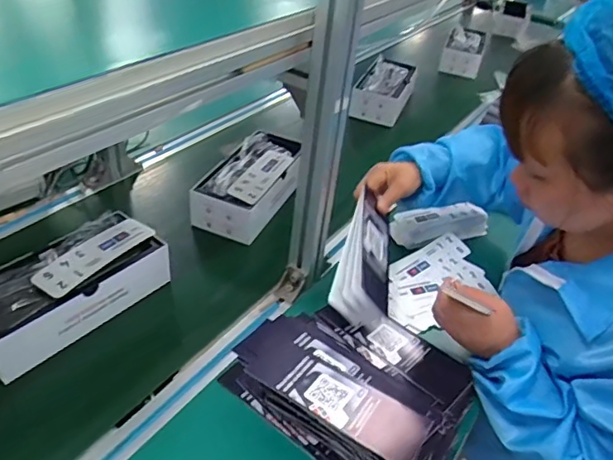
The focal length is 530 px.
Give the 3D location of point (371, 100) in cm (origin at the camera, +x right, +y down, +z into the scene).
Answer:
(15.3, -30.7, 126.2)

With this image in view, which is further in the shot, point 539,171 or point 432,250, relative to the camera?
point 432,250

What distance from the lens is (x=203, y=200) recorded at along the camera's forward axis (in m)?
0.896

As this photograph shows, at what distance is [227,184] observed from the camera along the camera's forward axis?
911 mm

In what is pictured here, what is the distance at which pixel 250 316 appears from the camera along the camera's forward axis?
2.627 feet

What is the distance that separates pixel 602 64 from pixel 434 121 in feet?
3.931

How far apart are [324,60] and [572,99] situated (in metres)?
0.272

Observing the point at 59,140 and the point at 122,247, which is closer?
the point at 59,140

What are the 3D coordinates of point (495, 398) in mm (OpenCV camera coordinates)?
(237, 211, 668)

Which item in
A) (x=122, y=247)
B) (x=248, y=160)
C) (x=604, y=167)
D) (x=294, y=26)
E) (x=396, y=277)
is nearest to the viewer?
(x=604, y=167)

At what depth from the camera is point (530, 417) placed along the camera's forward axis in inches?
25.60

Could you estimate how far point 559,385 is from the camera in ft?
2.143

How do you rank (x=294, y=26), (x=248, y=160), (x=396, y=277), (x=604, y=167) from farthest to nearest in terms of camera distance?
(x=248, y=160), (x=396, y=277), (x=294, y=26), (x=604, y=167)

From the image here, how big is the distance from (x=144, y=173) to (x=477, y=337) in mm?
715

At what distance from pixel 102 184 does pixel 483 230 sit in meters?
0.722

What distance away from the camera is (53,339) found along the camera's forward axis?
0.677 meters

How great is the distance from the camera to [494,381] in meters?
0.681

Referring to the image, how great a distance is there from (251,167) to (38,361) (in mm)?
473

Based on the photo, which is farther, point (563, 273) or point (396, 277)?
point (396, 277)

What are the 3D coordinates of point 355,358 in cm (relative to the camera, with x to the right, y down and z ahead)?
(5.9, 15.4, 63.9)

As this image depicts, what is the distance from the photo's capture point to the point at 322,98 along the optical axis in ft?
2.142

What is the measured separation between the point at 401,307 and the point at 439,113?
0.968 meters

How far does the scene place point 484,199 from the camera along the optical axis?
0.904 metres
